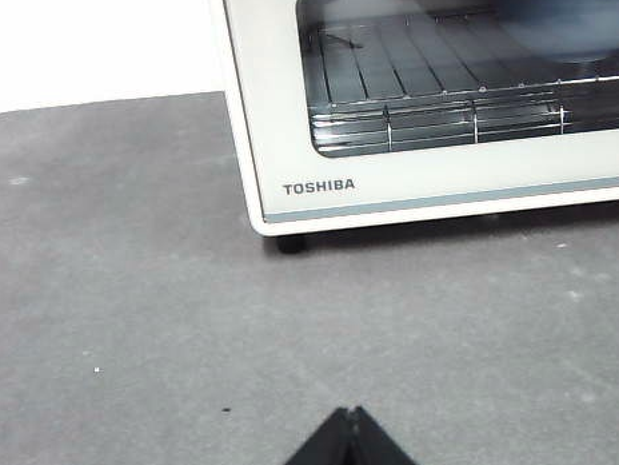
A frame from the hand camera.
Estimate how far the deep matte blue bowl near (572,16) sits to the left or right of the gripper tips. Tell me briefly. Just about 11.4 cm to the right.
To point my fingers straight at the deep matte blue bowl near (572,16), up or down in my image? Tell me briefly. Nudge it up.
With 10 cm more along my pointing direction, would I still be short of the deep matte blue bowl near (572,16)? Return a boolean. true
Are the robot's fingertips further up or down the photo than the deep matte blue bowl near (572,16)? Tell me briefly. In the photo, the robot's fingertips appear further down.
